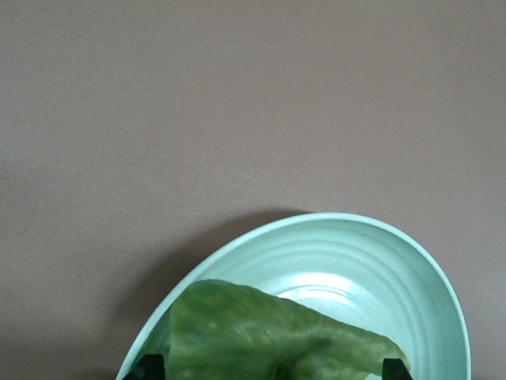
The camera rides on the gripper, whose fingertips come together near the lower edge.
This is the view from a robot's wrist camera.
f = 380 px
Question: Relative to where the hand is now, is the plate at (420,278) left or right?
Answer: Right

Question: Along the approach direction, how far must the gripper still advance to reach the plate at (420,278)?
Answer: ~5.2 cm

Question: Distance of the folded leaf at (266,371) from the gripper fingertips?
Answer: ~1.6 cm

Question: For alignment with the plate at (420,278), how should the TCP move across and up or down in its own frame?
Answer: Right by 8.0 cm / up by 3.2 cm

